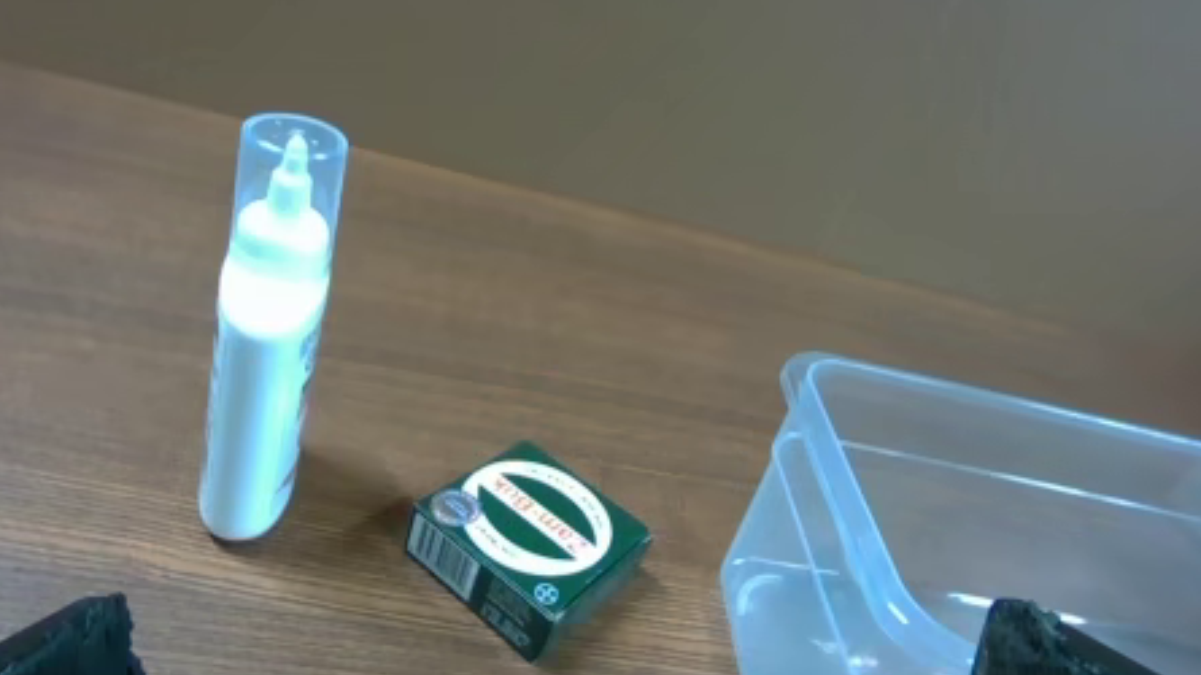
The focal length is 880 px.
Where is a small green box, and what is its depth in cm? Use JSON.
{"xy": [524, 544], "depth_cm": 29.7}
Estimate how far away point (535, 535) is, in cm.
30.2
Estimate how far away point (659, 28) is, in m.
0.557
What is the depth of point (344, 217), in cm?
50.7
